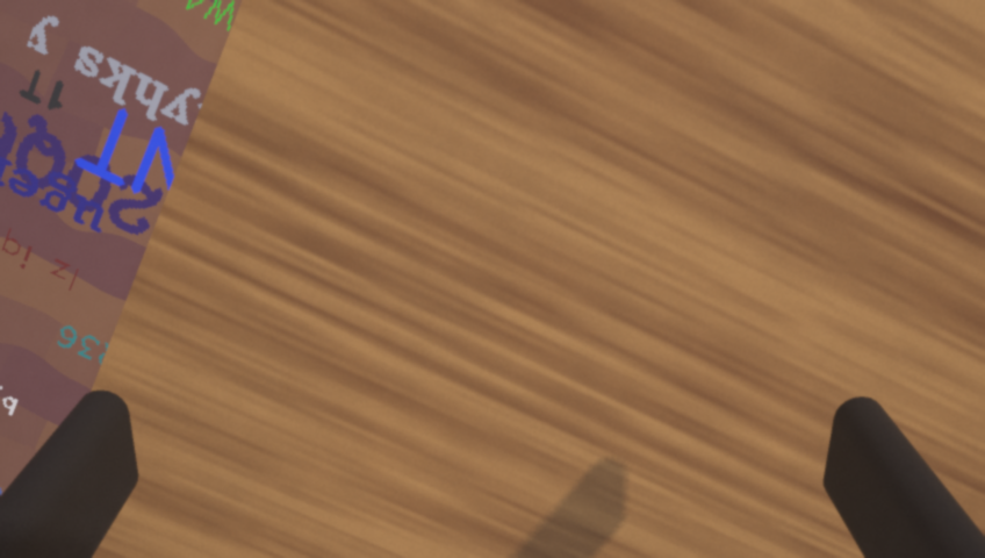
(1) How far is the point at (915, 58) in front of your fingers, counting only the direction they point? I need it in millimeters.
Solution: 50 millimeters
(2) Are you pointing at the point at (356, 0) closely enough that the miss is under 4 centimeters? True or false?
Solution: False
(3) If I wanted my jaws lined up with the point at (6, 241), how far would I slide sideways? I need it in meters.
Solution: 0.097 meters to the left
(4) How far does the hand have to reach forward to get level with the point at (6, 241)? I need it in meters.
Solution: 0.053 meters
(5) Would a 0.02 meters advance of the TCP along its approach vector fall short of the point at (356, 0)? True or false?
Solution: True
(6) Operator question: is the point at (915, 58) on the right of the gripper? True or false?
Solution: True
